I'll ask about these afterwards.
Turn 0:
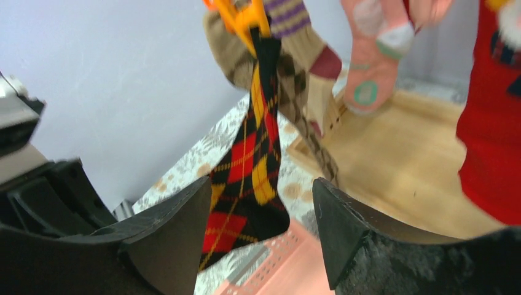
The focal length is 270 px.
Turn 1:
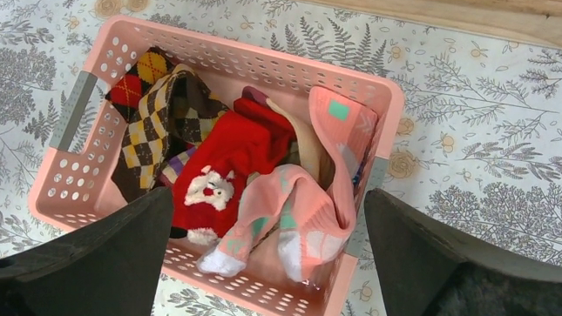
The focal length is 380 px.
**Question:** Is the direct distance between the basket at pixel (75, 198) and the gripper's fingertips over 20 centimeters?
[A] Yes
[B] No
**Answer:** A

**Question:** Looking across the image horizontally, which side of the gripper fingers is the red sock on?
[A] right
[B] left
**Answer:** B

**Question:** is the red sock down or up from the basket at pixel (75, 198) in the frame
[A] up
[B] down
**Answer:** A

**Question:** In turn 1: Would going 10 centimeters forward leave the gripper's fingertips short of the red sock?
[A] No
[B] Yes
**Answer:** B

